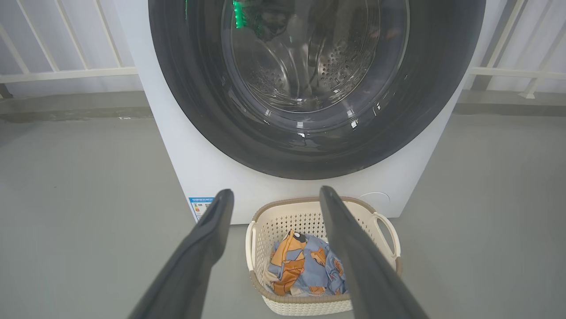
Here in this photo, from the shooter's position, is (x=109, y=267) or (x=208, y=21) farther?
(x=109, y=267)

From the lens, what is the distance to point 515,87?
1.334m

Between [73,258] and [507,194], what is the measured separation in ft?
4.264

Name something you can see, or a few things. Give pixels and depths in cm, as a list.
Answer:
- white railing [66, 73]: 104.0 cm

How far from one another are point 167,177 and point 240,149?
0.487 metres

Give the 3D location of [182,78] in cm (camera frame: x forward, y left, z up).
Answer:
(32.7, 14.8, 11.5)

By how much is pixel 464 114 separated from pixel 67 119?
2.173 meters

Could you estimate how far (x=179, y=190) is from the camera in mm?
717

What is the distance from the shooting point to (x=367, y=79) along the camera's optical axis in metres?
0.411

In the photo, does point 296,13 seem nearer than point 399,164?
Yes

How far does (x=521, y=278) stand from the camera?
481mm

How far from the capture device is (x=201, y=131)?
384mm

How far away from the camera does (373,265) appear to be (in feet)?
0.231

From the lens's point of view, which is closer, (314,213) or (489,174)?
(314,213)

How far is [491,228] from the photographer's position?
1.958 ft

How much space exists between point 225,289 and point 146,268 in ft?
0.664

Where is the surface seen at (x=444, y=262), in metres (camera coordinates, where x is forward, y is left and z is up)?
(0.522, -0.399, -0.262)

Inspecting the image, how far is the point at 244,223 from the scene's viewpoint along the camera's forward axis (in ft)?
1.961
